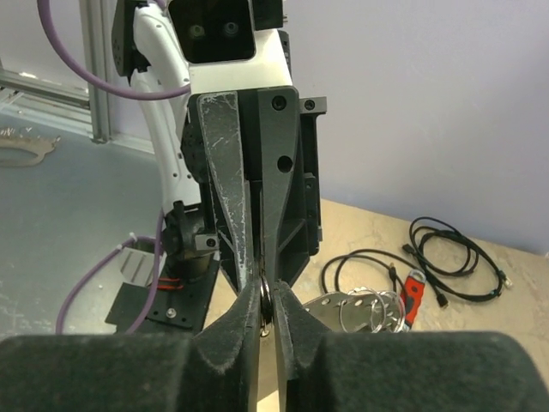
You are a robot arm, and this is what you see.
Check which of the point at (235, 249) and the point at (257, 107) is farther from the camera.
the point at (257, 107)
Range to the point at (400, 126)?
27.5 in
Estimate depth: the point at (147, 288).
21.5 in
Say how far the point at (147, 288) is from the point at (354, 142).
18.2 in
